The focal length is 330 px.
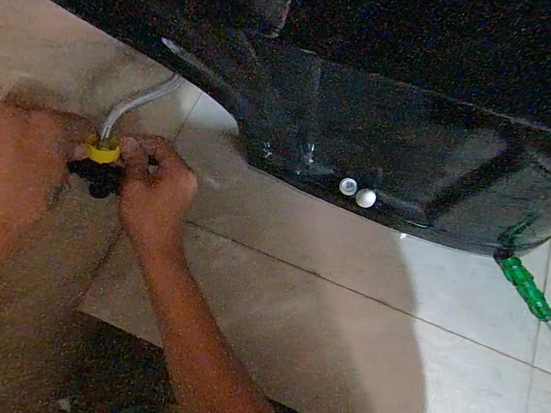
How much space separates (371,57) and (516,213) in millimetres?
286

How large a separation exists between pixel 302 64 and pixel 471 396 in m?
0.491

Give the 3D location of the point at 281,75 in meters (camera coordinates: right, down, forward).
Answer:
(0.009, -0.182, 0.456)

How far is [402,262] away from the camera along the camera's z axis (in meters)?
0.478

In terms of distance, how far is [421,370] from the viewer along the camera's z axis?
1.428 ft

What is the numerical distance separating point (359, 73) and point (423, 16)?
10.1 cm

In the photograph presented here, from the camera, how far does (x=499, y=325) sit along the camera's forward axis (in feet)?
1.549

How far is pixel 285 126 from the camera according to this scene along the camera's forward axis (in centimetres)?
47.9

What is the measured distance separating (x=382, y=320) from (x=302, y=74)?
0.362 metres

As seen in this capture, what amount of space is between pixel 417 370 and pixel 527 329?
0.169 m

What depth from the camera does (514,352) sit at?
460 millimetres

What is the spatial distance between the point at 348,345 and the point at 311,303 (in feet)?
0.238

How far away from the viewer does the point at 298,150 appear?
485 millimetres

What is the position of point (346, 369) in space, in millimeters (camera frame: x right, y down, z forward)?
(92, 210, 426)

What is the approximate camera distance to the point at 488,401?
1.395 feet

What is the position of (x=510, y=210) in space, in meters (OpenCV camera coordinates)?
(0.320, 0.005, 0.449)

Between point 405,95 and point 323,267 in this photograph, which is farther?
point 323,267

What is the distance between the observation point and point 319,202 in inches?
19.61

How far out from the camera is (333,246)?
0.498 metres
